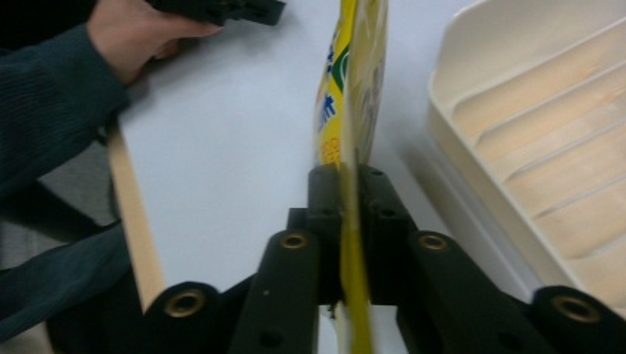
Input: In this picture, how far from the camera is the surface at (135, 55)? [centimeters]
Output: 29.1
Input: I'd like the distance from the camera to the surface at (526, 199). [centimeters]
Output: 22.6
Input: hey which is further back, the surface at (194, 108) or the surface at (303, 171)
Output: surface at (194, 108)
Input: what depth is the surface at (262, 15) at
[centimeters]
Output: 29.8
